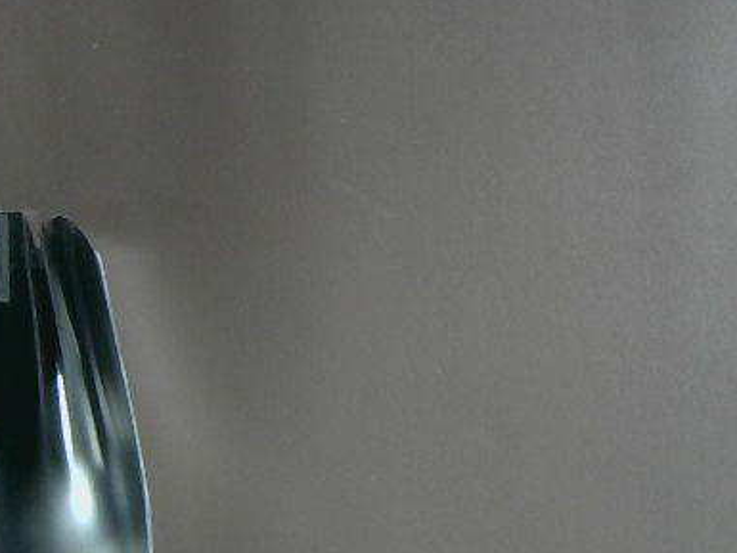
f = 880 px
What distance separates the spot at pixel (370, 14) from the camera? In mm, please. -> roughly 278 mm
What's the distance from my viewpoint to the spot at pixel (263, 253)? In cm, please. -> roughly 28.6 cm
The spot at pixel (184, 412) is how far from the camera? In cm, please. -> roughly 29.3 cm
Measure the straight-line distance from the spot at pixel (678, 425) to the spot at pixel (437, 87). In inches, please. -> roughly 5.4 in
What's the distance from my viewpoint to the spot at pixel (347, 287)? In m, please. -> roughly 0.287 m
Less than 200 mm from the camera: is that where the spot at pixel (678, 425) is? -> nope
